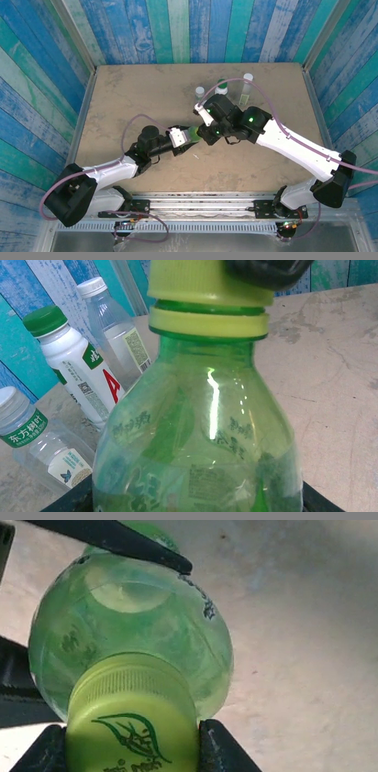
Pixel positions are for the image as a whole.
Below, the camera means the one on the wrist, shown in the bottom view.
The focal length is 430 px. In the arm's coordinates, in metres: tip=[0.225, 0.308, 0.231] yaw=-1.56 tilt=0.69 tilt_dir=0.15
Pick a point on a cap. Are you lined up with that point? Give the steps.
Cap: at (131, 742)
Spot straight below the gripper: (134, 744)
Gap right in the picture ≈ 0.000 m
Gap up in the picture ≈ 0.001 m
Picture right, in the arm's axes = (cos(yaw), sin(yaw)) = (cos(-1.56), sin(-1.56)) = (0.011, -1.000)
Picture up, in the arm's axes = (-sin(yaw), cos(yaw)) = (1.000, 0.011)
Move = gap right * picture right + gap up * picture up = 0.000 * (0.011, -1.000) + 0.001 * (1.000, 0.011) = (0.001, 0.000) m
New position = tip + move = (0.225, 0.308) + (0.001, 0.000) = (0.226, 0.308) m
Length of the move = sqrt(0.001^2 + 0.000^2) = 0.001 m
Lined up (within 0.02 m)? 0.001 < 0.02, so yes
